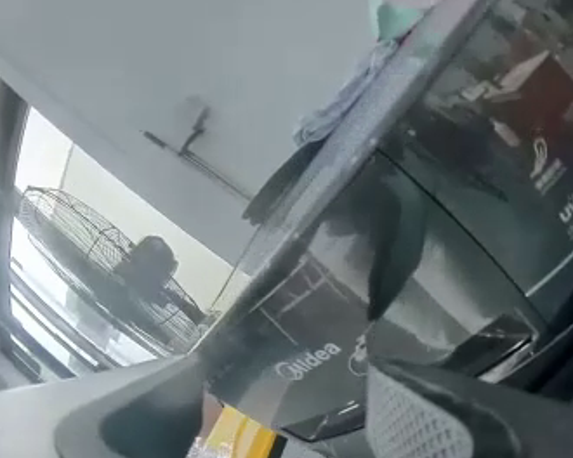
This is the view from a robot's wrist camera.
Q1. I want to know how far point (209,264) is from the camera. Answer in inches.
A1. About 51.3 in

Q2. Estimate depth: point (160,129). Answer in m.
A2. About 0.828 m

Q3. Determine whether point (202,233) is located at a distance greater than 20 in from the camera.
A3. Yes

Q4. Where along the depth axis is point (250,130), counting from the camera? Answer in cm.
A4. About 80.3 cm

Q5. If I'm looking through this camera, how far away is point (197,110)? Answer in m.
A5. About 0.797 m

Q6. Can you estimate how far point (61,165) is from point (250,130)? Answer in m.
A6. About 1.357 m

